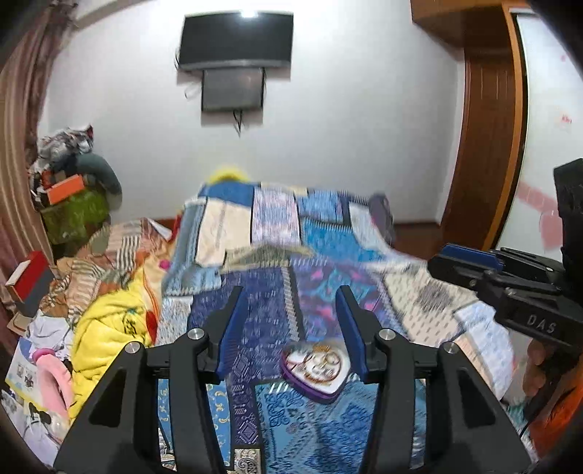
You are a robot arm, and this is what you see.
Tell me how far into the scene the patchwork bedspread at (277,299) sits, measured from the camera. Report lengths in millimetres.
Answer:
398 mm, roughly.
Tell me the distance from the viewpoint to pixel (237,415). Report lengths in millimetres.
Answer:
233 mm from the camera.
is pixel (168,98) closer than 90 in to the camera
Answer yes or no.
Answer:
yes
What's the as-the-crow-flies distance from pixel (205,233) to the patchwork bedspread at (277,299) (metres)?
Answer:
Somewhere around 0.362 m.
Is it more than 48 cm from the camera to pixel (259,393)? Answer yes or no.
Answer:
no
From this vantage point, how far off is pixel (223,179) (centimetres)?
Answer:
149.5 cm from the camera.
